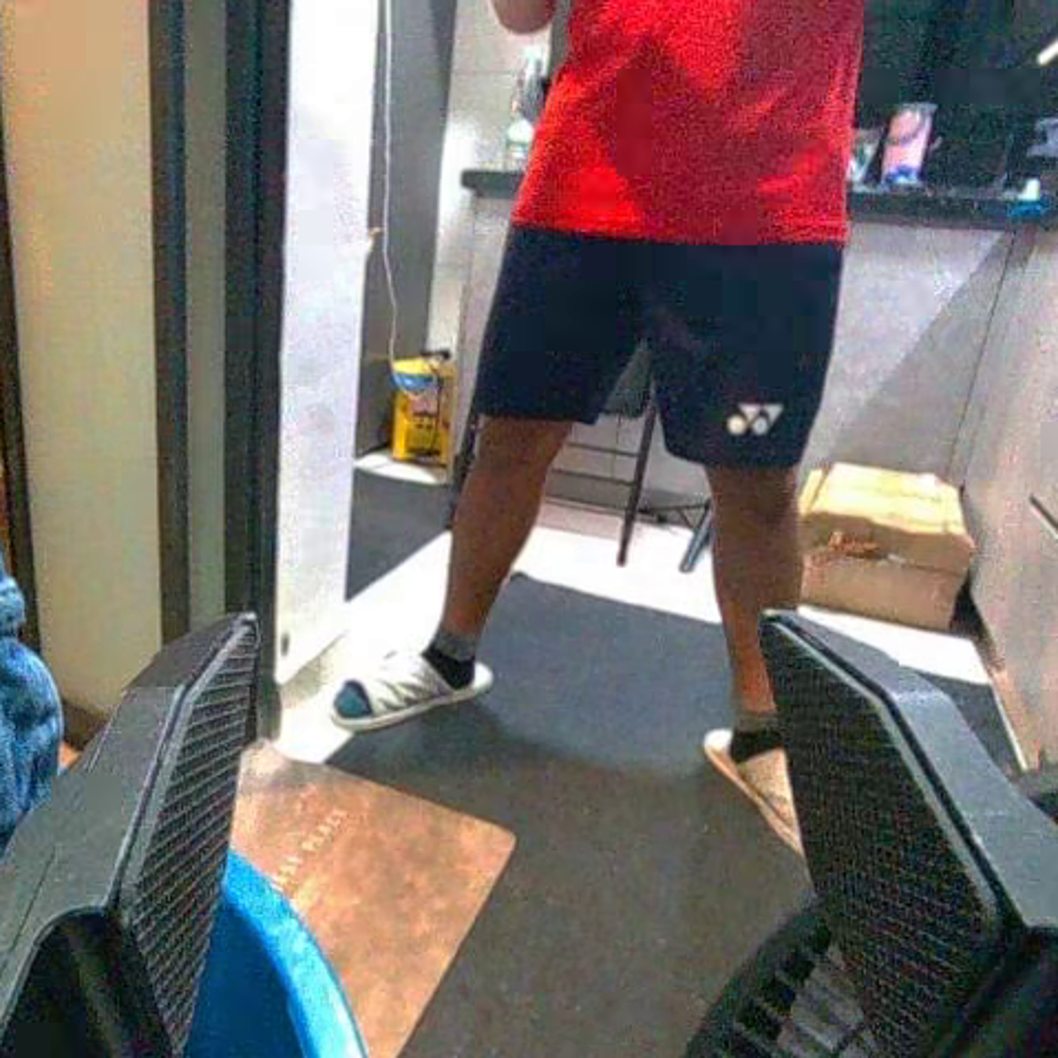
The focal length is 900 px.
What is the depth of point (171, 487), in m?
0.962
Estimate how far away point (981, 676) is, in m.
1.529
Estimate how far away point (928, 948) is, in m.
0.074
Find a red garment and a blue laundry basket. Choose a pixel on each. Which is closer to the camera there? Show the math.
Red garment: pixel (701, 113), depth: about 92.0 cm
Blue laundry basket: pixel (268, 1001), depth: about 23.0 cm
Depths: 23.0 < 92.0
Closer to the camera: blue laundry basket
